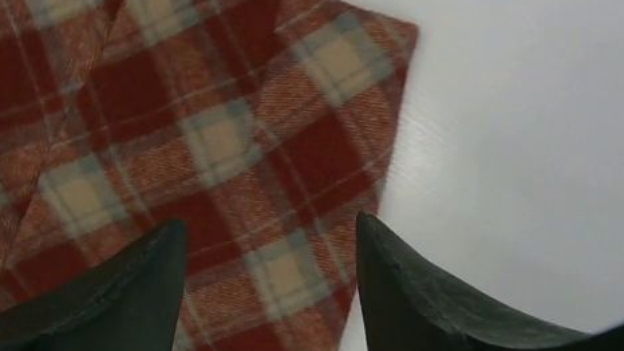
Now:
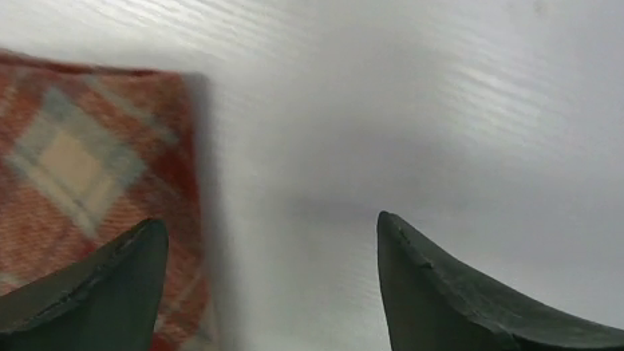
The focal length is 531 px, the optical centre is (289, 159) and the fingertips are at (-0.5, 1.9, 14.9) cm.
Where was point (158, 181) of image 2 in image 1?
[396, 81]
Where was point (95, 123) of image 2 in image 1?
[370, 39]
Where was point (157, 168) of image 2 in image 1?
[398, 73]
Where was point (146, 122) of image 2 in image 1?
[402, 46]
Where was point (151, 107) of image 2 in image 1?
[408, 39]
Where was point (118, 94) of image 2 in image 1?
[391, 26]
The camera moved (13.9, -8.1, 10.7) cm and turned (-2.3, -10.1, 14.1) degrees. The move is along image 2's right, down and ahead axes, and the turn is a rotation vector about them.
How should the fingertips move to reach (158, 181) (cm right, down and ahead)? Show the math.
Same point in image 1: (396, 81)
Lens distortion: small
Corrected for the turn = (396, 81) rotated by (2.3, 10.1, -14.1) degrees = (472, 18)
Disparity in x = 472 − 158 = 314 px
Pixels from centre = 472 − 289 = 183 px
Depth = (focal length × move right − pixels from centre × move ahead) / disparity = (531 × 13.9 − 183 × 10.7) / 314 = (7380.9 − 1958.1) / 314 = 5422.8 / 314 = 17.3 cm
Right of the camera = (x − centre x) × depth / focal length = (158 − 289) × 17.3 / 531 = -4.3 cm
Down from the camera = (y − centre y) × depth / focal length = (181 − 159) × 17.3 / 531 = 0.7 cm
From the fingertips = (right, down, depth) − fingertips = (-4.3, 0.7, 17.3) − (-0.5, 1.9, 14.9) = (-3.8, -1.2, 2.4) cm
Between the fingers? no
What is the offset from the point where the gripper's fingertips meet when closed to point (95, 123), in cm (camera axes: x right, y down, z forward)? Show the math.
Same point in image 1: (370, 39)
Lens distortion: small
Corrected for the turn = (370, 39) rotated by (2.3, 10.1, -14.1) degrees = (433, -17)
Disparity in x = 433 − 95 = 338 px
Pixels from centre = 433 − 289 = 144 px
Depth = (focal length × move right − pixels from centre × move ahead) / disparity = (531 × 13.9 − 144 × 10.7) / 338 = (7380.9 − 1540.8) / 338 = 5840.1 / 338 = 17.3 cm
Right of the camera = (x − centre x) × depth / focal length = (95 − 289) × 17.3 / 531 = -6.3 cm
Down from the camera = (y − centre y) × depth / focal length = (123 − 159) × 17.3 / 531 = -1.2 cm
From the fingertips = (right, down, depth) − fingertips = (-6.3, -1.2, 17.3) − (-0.5, 1.9, 14.9) = (-5.8, -3.1, 2.4) cm
Between the fingers? no
